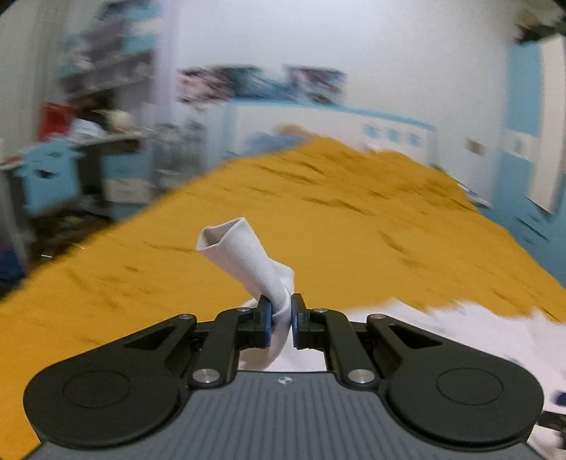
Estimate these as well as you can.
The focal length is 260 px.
Checking: how far is the point at (139,36) from my camera right now? Report lengths in mm. Answer: Seen from the camera, the point at (139,36) lies at a depth of 1325 millimetres.
What depth would a depth sensor at the camera report for the point at (329,258)? Report lengths in mm. Answer: From the viewpoint of this photo, the point at (329,258) is 651 millimetres away.
What distance separates the point at (168,211) from the camera? Report lengths in mm. Answer: The distance from the camera to the point at (168,211) is 796 millimetres.
